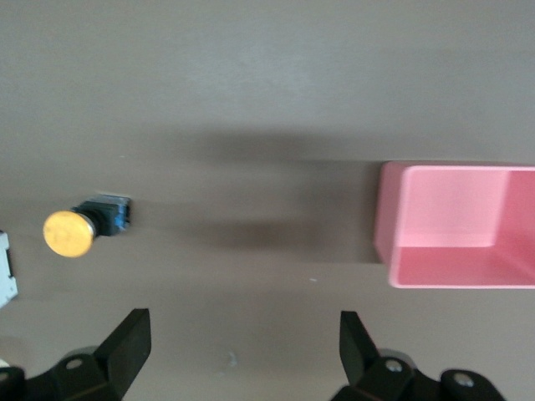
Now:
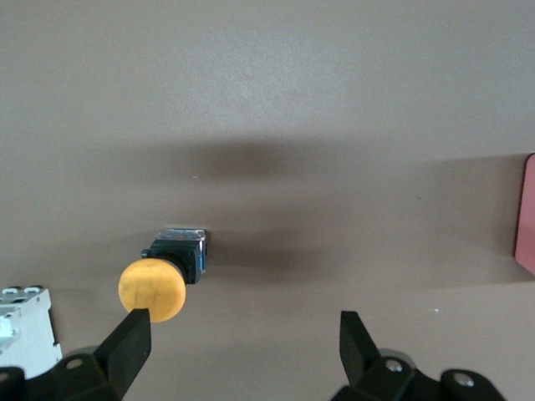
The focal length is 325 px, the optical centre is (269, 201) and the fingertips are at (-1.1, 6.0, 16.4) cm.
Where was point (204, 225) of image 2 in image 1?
[129, 195]
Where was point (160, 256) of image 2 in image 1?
[82, 212]
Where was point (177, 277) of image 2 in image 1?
[86, 226]
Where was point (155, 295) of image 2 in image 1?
[68, 236]
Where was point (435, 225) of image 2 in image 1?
[311, 211]
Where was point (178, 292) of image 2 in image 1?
[85, 237]
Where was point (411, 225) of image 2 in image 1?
[293, 209]
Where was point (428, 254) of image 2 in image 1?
[306, 234]
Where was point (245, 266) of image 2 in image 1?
[159, 229]
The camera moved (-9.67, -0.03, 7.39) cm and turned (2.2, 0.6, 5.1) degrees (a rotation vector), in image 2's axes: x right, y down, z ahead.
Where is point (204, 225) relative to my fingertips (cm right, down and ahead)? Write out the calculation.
Match in image 1: (129, 195)
Lens distortion: small
Corrected for the turn = (129, 195) rotated by (-2.2, -0.6, -5.1) degrees = (125, 220)
Shift in x = 125 - 204 = -79 px
Pixels from centre = 125 - 269 = -144 px
Depth = (focal length * move right - pixels from centre * move ahead) / shift = (325 * (-9.67) - (-144) * 7.39) / (-79) = (-3142.75 - (-1064.16)) / (-79) = -2078.59 / (-79) = 26.3 cm
Right of the camera = (x - centre x) * depth / focal length = (204 - 269) * 26.3 / 325 = -5.3 cm
Down from the camera = (y - centre y) * depth / focal length = (225 - 201) * 26.3 / 325 = 1.9 cm
Offset = (right, down, depth) - fingertips = (-5.3, 1.9, 26.3) - (-1.1, 6.0, 16.4) = (-4.2, -4.1, 9.9) cm
Between the fingers? no
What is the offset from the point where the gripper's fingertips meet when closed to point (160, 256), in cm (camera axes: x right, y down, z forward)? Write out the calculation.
Match in image 1: (82, 212)
Lens distortion: small
Corrected for the turn = (82, 212) rotated by (-2.2, -0.6, -5.1) degrees = (79, 242)
Shift in x = 79 - 160 = -81 px
Pixels from centre = 79 - 269 = -190 px
Depth = (focal length * move right - pixels from centre * move ahead) / shift = (325 * (-9.67) - (-190) * 7.39) / (-81) = (-3142.75 - (-1404.1)) / (-81) = -1738.65 / (-81) = 21.5 cm
Right of the camera = (x - centre x) * depth / focal length = (160 - 269) * 21.5 / 325 = -7.2 cm
Down from the camera = (y - centre y) * depth / focal length = (256 - 201) * 21.5 / 325 = 3.6 cm
Offset = (right, down, depth) - fingertips = (-7.2, 3.6, 21.5) - (-1.1, 6.0, 16.4) = (-6.1, -2.4, 5.1) cm
Between the fingers? no
